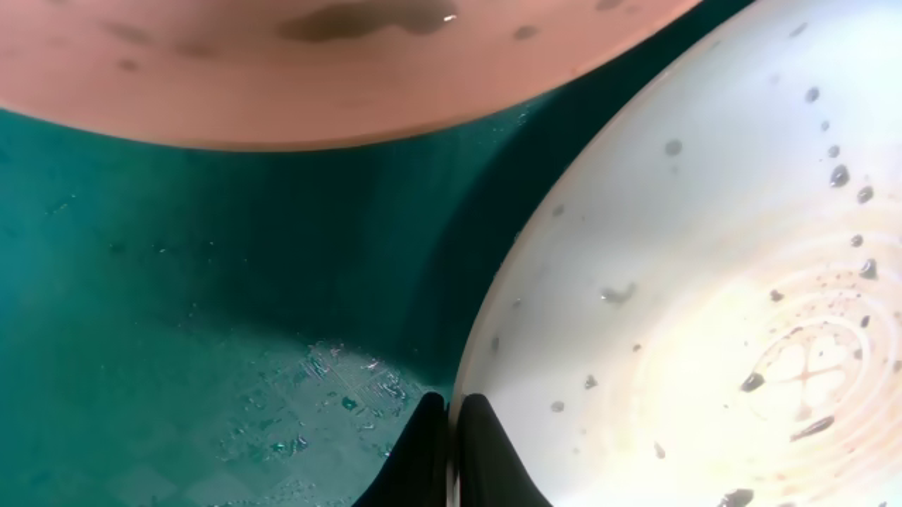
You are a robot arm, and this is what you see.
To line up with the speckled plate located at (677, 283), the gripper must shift right.
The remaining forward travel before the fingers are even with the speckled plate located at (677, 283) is 0.014 m.
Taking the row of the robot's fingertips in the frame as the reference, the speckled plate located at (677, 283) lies above it.
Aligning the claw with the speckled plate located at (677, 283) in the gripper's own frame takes 0.049 m right and 0.024 m up.
